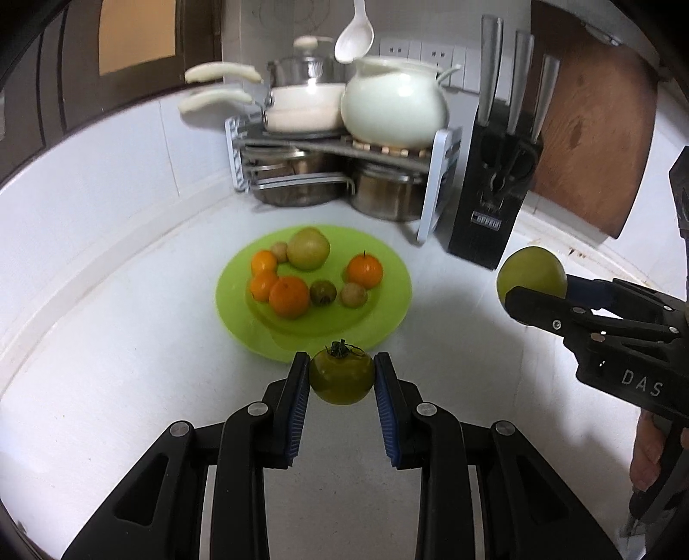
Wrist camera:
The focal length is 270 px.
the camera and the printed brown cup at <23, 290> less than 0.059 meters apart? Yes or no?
Printed brown cup not visible

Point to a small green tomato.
<342, 375>

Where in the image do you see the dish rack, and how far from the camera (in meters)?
<339, 148>, 0.329 meters

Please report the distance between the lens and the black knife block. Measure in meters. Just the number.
0.295

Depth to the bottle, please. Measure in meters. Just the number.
Not found

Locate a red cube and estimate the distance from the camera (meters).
Red cube not visible

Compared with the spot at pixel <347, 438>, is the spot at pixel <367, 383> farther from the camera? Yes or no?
No

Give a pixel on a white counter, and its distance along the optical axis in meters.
<130, 367>, 0.212 meters

